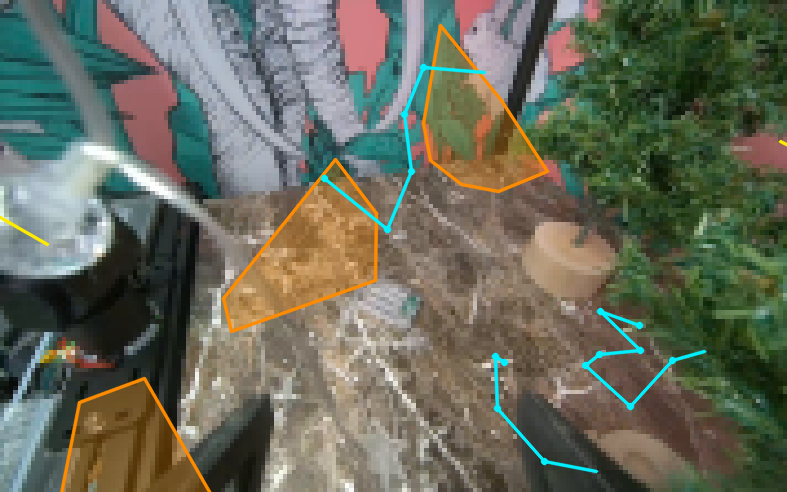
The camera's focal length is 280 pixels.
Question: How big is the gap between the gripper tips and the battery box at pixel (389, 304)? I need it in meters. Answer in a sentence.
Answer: I estimate 0.257 m.

